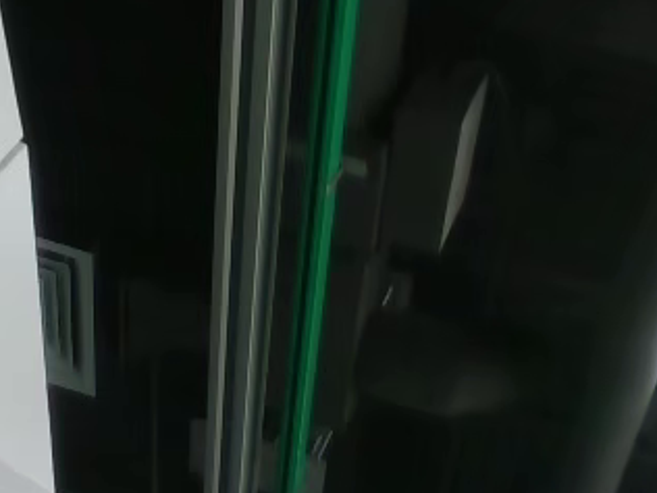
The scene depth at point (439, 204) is 2.88 m.
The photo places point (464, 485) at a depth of 3.55 m.
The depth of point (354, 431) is 3.52 m.
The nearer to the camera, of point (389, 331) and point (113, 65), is point (113, 65).
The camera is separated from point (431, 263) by 3.03 m.
